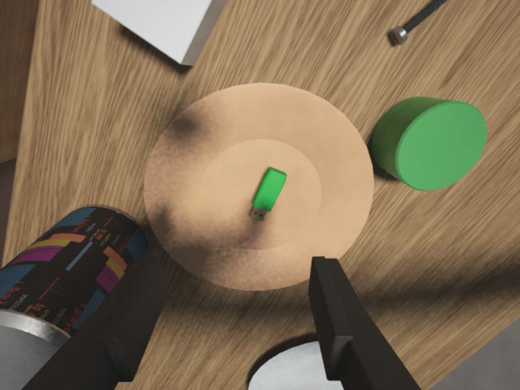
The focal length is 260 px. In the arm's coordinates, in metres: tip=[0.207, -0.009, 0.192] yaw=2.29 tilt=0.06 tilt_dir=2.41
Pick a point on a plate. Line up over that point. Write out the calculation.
Plate: pixel (229, 172)
Going straight down, the gripper lands at: (239, 183)
Offset right in the image ≈ -0.008 m
Offset up in the image ≈ 0.011 m
Image right, in the arm's axes = (cos(yaw), sin(yaw)) = (cos(2.29), sin(2.29)) = (-0.659, 0.752)
Image up, in the arm's axes = (-sin(yaw), cos(yaw)) = (-0.752, -0.659)
Move = offset right × image right + offset up × image up = -0.008 × (-0.659, 0.752) + 0.011 × (-0.752, -0.659) = (-0.003, -0.013) m
Goal = tip + move = (0.207, -0.009) + (-0.003, -0.013) = (0.204, -0.022) m
Distance to move = √((-0.003)² + (-0.013)²) = 0.013 m
Lined up to begin with (within 0.02 m)? 0.013 < 0.02, so yes
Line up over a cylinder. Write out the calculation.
Cylinder: pixel (429, 141)
Going straight down, the gripper lands at: (239, 183)
Offset right in the image ≈ 0.126 m
Offset up in the image ≈ 0.041 m
Image right, in the arm's axes = (cos(yaw), sin(yaw)) = (cos(2.29), sin(2.29)) = (-0.659, 0.752)
Image up, in the arm's axes = (-sin(yaw), cos(yaw)) = (-0.752, -0.659)
Move = offset right × image right + offset up × image up = 0.126 × (-0.659, 0.752) + 0.041 × (-0.752, -0.659) = (-0.114, 0.068) m
Goal = tip + move = (0.207, -0.009) + (-0.114, 0.068) = (0.093, 0.059) m
Distance to move = √((-0.114)² + 0.068²) = 0.133 m
Lined up to begin with (within 0.02 m)? 0.133 ≥ 0.02, so no
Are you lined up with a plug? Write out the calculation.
Plug: pixel (267, 193)
Going straight down, the gripper lands at: (239, 183)
Offset right in the image ≈ 0.022 m
Offset up in the image ≈ -0.003 m
Image right, in the arm's axes = (cos(yaw), sin(yaw)) = (cos(2.29), sin(2.29)) = (-0.659, 0.752)
Image up, in the arm's axes = (-sin(yaw), cos(yaw)) = (-0.752, -0.659)
Move = offset right × image right + offset up × image up = 0.022 × (-0.659, 0.752) + (-0.003) × (-0.752, -0.659) = (-0.012, 0.019) m
Goal = tip + move = (0.207, -0.009) + (-0.012, 0.019) = (0.195, 0.010) m
Distance to move = √((-0.012)² + 0.019²) = 0.022 m
Lined up (within 0.02 m)? 0.022 ≥ 0.02, so no
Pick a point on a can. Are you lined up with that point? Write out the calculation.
Can: pixel (61, 286)
Going straight down, the gripper lands at: (239, 183)
Offset right in the image ≈ -0.097 m
Offset up in the image ≈ -0.023 m
Image right, in the arm's axes = (cos(yaw), sin(yaw)) = (cos(2.29), sin(2.29)) = (-0.659, 0.752)
Image up, in the arm's axes = (-sin(yaw), cos(yaw)) = (-0.752, -0.659)
Move = offset right × image right + offset up × image up = -0.097 × (-0.659, 0.752) + (-0.023) × (-0.752, -0.659) = (0.081, -0.058) m
Goal = tip + move = (0.207, -0.009) + (0.081, -0.058) = (0.288, -0.067) m
Distance to move = √(0.081² + (-0.058)²) = 0.100 m
Lined up (within 0.02 m)? 0.100 ≥ 0.02, so no
